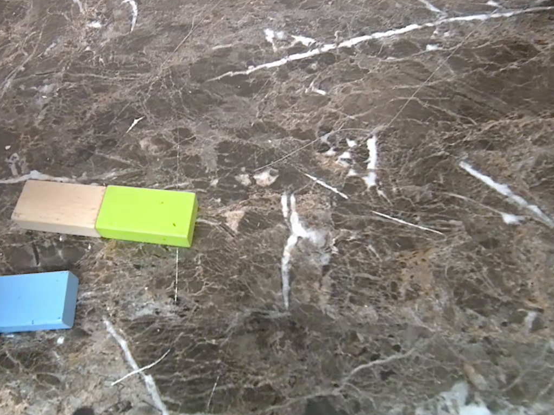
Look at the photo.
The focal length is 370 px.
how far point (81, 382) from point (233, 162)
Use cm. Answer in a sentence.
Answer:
The segment joining point (81, 382) and point (233, 162) has a length of 15.9 cm.
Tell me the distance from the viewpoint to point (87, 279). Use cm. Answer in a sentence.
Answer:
Point (87, 279) appears at a camera distance of 20.8 cm.
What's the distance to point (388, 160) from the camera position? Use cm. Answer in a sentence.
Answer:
From the look of it, point (388, 160) is 26.4 cm from the camera.
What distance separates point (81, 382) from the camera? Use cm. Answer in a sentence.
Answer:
Point (81, 382) appears at a camera distance of 18.2 cm.
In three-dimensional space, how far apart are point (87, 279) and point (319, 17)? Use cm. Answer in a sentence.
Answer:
The direct distance between point (87, 279) and point (319, 17) works out to 27.5 cm.
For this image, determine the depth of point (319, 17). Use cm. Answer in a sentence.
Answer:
In this image, the depth of point (319, 17) is roughly 33.1 cm.
